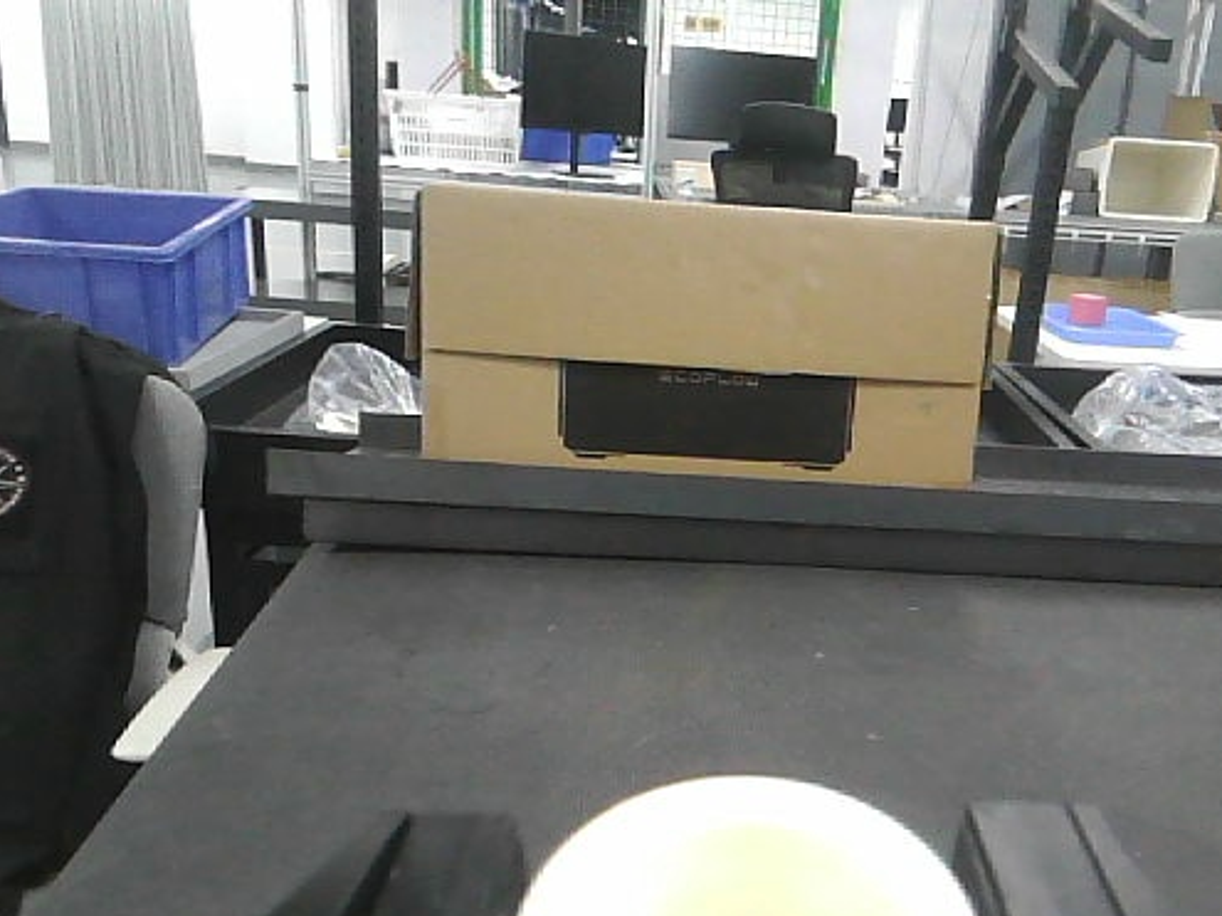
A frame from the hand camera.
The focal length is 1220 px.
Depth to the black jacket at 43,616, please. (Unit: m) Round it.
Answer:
approximately 1.03 m
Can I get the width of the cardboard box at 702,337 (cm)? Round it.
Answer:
approximately 21 cm
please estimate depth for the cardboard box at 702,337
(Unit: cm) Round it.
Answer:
approximately 95 cm
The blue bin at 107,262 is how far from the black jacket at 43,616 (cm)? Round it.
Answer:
approximately 53 cm
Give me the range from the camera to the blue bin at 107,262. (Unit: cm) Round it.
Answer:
approximately 138 cm
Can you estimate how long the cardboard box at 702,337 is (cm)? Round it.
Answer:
approximately 45 cm
